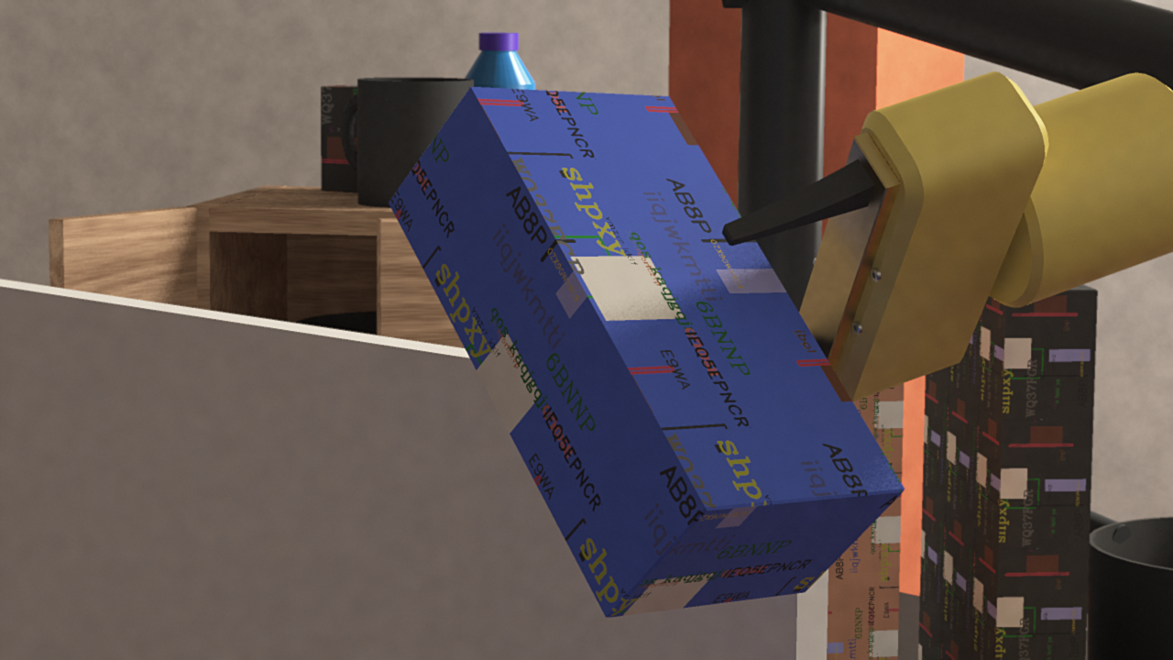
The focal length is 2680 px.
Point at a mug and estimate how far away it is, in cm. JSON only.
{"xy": [394, 128], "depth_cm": 194.8}
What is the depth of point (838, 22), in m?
2.966
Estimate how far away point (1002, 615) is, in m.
1.675
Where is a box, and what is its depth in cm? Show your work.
Position in the image: (640, 350)
Opposite edges: (476, 87), (780, 595)
Size in the image = √((780 - 476)² + (595 - 87)²) = 592 px
Real size ≈ 20.4 cm
Distance from the camera = focal length × real size / size in the image = 2680 × 20.4 / 592 = 92.4 cm
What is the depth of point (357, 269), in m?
2.146
